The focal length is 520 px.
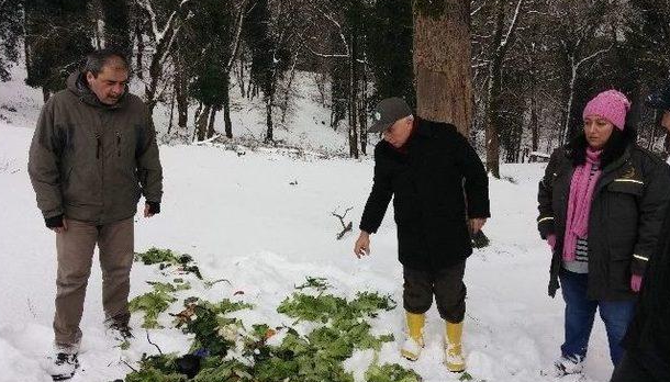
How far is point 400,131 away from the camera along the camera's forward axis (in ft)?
12.7

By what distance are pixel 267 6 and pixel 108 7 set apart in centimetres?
1227

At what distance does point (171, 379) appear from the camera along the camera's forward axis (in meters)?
3.75

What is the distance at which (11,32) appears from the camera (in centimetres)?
3182

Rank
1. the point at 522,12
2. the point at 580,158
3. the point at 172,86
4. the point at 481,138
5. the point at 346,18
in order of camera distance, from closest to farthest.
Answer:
the point at 580,158
the point at 522,12
the point at 346,18
the point at 172,86
the point at 481,138

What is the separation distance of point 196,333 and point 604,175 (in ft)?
11.3

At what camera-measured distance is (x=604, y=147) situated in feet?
11.4

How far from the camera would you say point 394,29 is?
24.2 m

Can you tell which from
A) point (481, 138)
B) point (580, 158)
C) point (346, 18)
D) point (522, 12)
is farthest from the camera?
point (481, 138)

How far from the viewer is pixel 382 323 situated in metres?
4.89

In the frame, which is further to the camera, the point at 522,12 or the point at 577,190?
the point at 522,12

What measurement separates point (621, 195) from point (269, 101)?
105 feet

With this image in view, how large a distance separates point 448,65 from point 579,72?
2829 centimetres

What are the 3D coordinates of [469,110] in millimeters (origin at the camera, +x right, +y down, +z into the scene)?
(1718, -1030, 6669)

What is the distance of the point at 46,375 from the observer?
3.67 metres

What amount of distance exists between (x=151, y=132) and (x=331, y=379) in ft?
7.99

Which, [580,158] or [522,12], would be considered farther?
[522,12]

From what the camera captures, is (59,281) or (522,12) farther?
(522,12)

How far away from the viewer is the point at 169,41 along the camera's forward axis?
2320cm

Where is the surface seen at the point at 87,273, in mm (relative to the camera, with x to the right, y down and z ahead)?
(-1888, 632, 4025)

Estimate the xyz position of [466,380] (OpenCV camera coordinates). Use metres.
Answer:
(0.99, 1.43, 3.93)

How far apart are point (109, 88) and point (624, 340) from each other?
359cm

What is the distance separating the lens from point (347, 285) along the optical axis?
585 centimetres
